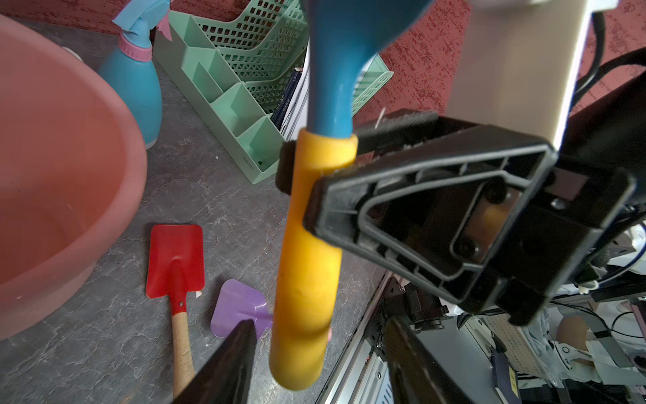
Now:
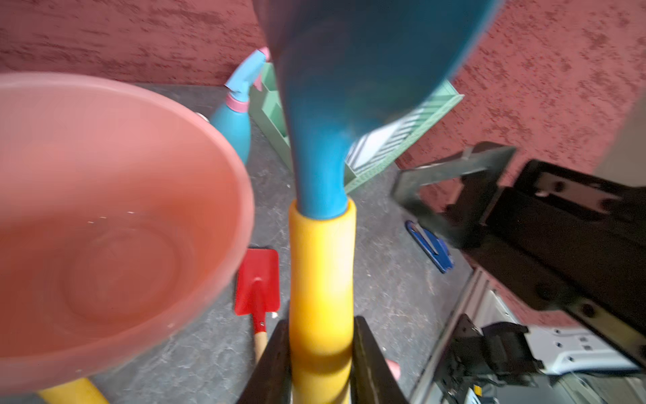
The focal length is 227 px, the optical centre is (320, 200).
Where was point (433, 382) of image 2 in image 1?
[363, 340]
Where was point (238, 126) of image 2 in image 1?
[140, 80]
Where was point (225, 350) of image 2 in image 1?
[134, 338]
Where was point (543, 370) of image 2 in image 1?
[447, 313]
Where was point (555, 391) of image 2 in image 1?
[461, 331]
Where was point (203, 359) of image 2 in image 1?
[103, 350]
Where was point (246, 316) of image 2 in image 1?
[162, 298]
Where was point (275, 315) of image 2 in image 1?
[198, 294]
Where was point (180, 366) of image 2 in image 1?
[69, 363]
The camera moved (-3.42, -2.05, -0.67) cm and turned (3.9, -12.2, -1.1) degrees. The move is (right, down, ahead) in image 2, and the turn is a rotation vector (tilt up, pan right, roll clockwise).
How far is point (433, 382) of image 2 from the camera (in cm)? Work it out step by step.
Match in image 1: (363, 340)
Lens distortion: small, but non-square pixels can throw off triangulation
Depth by eye ~ 42.9 cm
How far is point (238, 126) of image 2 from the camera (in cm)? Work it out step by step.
Match in image 1: (140, 80)
Lens distortion: small, but non-square pixels can throw off triangulation
Depth by eye ~ 34.1 cm
